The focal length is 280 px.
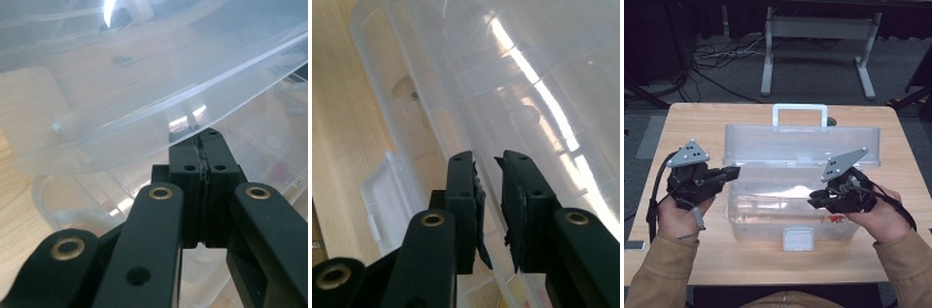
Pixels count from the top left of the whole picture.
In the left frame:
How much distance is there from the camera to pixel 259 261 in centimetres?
5.9

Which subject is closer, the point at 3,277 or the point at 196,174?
the point at 196,174

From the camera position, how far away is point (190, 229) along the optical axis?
0.09m

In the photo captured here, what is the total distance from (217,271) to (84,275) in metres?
0.27

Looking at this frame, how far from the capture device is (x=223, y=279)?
0.29 m

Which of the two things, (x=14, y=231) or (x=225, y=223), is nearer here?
(x=225, y=223)

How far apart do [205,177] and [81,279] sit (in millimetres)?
49

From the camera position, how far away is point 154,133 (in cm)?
10.1

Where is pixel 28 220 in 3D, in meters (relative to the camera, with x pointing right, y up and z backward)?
(-0.136, -0.073, -0.314)

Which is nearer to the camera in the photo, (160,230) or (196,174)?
(160,230)

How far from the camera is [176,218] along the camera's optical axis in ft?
0.21

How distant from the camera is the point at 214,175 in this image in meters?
0.08

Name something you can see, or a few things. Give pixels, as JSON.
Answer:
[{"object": "tilted lid", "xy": [145, 84]}]

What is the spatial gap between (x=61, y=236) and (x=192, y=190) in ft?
0.13

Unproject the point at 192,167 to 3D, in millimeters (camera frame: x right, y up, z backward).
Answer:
(12, -4, -87)

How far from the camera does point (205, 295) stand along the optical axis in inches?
10.81

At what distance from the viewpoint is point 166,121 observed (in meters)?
0.10

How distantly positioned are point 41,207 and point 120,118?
25.3 cm
